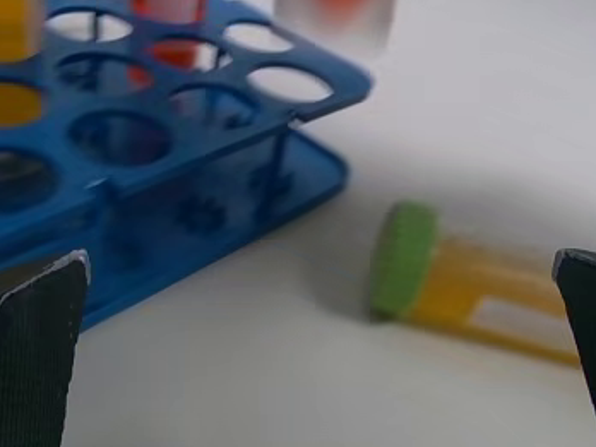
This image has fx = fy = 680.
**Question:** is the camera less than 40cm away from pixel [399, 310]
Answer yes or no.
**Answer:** Yes

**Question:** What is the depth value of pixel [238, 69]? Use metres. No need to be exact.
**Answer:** 0.23m

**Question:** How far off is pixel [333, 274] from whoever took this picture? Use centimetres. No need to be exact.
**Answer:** 22cm

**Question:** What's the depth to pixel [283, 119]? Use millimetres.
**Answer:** 207mm

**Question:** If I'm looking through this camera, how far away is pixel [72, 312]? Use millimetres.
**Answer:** 93mm

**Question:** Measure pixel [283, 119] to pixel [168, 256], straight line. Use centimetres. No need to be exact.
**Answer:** 5cm

